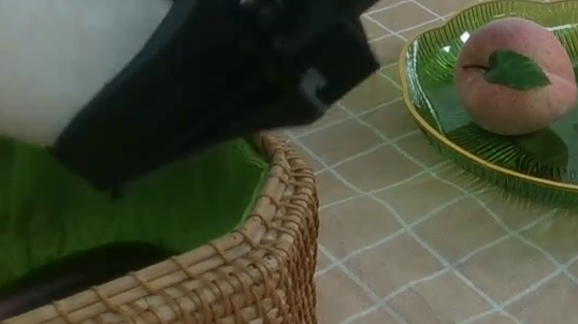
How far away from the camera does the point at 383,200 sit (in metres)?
0.552

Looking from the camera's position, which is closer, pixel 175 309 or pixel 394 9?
pixel 175 309

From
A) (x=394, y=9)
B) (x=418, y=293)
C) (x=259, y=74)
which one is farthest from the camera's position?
(x=394, y=9)

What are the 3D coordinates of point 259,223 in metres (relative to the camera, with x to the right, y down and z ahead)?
(-0.010, 0.022, 0.354)

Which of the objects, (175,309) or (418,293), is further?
(418,293)

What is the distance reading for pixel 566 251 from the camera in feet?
1.675

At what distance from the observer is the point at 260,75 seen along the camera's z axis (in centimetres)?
29.9

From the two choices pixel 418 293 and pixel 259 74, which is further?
pixel 418 293

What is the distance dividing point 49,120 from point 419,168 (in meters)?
0.304

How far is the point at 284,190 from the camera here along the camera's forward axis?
14.71 inches

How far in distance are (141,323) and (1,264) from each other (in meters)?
0.160

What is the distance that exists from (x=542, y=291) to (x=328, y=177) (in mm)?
147

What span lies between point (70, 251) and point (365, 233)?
0.151 metres

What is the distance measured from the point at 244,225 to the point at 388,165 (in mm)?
243

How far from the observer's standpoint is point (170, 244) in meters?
0.454

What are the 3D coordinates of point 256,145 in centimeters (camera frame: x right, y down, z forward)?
(-1.3, -0.7, 39.6)

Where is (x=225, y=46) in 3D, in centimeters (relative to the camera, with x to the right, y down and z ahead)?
(-1.9, -3.4, 29.2)

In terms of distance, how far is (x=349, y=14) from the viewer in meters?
0.295

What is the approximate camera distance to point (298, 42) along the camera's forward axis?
0.942 feet

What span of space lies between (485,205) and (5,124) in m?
0.307

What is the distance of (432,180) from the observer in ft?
1.859

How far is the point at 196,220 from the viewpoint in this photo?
43.7 cm

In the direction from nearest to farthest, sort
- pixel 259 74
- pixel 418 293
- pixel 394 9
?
pixel 259 74, pixel 418 293, pixel 394 9
